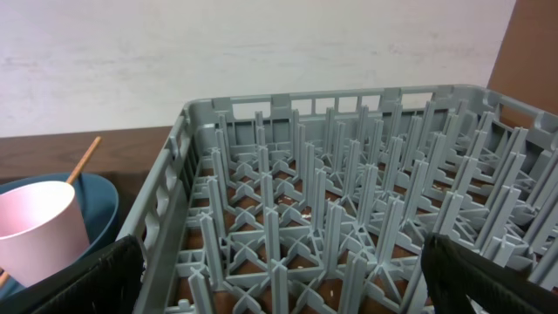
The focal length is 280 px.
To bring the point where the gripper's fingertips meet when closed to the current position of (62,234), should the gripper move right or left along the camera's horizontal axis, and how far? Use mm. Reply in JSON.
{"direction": "left", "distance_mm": 184}

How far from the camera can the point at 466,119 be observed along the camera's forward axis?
484mm

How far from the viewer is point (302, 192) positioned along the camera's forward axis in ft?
1.17

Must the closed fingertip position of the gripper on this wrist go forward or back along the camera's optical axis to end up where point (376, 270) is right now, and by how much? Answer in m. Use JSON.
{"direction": "forward", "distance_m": 0.166}

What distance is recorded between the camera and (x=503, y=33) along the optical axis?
1.900 ft

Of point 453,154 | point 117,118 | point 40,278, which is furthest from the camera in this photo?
point 117,118

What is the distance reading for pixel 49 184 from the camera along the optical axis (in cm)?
26.8

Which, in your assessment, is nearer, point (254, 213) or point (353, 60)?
point (254, 213)

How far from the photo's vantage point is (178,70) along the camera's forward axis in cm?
55.1

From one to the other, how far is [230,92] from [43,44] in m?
0.34

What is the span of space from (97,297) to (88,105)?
61.0 cm

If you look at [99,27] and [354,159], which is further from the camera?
[99,27]

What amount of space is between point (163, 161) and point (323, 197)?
6.69 inches

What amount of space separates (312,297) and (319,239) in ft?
0.23

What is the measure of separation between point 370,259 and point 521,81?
540 mm

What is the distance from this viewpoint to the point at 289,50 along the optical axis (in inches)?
21.80

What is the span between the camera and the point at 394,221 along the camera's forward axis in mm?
248

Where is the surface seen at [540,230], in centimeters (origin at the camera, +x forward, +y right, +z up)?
(28.1, 26.4, -7.5)

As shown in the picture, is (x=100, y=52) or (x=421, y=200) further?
(x=100, y=52)

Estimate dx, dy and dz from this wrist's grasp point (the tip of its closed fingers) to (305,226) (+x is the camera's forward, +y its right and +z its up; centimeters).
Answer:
(21.6, 3.2, -4.3)

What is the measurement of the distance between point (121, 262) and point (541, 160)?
0.47 meters

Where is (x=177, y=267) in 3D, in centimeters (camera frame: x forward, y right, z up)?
(27.5, -9.7, -10.9)

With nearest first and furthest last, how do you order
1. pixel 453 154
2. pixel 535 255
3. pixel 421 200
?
pixel 535 255 < pixel 421 200 < pixel 453 154

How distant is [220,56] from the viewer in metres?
0.55

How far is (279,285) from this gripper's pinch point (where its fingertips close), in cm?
13.3

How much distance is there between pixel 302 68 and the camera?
573 millimetres

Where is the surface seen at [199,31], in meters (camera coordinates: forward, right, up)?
(0.522, -0.143, 0.230)
